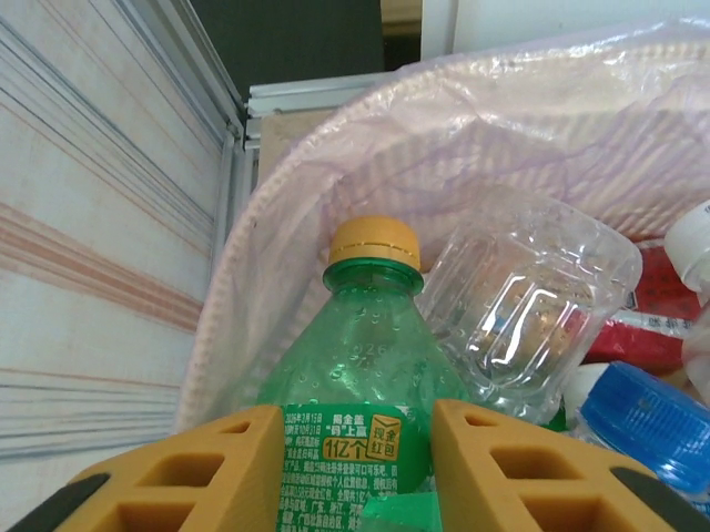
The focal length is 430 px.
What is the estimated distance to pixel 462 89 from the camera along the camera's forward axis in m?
0.120

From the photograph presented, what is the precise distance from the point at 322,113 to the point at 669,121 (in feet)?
1.332

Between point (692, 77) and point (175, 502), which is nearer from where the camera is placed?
point (175, 502)

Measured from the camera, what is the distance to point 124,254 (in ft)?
1.112

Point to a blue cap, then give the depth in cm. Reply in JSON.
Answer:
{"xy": [643, 421], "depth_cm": 10.4}

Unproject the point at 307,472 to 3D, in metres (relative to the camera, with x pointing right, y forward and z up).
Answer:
(-0.008, 0.086, -0.042)

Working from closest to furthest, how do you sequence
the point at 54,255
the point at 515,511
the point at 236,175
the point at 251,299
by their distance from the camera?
the point at 515,511 < the point at 251,299 < the point at 54,255 < the point at 236,175

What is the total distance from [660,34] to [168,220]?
0.377 meters

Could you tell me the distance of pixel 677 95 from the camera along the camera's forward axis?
118 mm

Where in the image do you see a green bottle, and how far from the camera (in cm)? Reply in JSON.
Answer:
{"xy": [361, 366], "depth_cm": 9.5}

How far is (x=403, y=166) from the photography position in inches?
5.26

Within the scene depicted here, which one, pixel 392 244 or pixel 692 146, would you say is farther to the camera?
pixel 692 146

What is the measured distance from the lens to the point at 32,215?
0.848ft

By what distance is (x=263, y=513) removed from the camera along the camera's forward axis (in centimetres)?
7.5

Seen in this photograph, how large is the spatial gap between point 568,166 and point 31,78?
0.303 metres

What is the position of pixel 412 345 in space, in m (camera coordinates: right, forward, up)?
(0.014, 0.101, -0.019)

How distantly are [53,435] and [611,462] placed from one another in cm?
31.4

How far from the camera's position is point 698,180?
148 millimetres

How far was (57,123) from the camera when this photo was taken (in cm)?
27.8

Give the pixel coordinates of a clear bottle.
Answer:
(521, 299)
